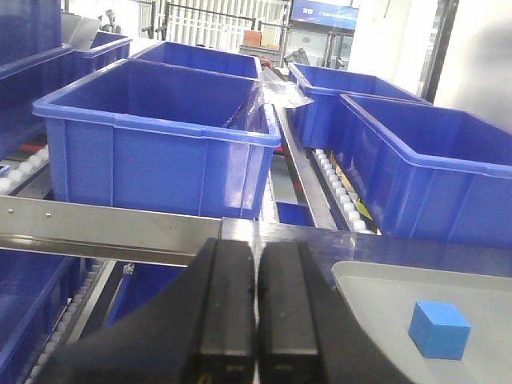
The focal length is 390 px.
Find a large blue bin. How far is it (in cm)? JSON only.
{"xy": [139, 140], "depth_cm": 57.6}
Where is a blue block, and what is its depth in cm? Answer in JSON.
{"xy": [440, 330], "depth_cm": 35.0}
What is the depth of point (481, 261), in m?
0.604
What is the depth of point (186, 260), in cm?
66.4
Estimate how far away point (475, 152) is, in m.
0.975
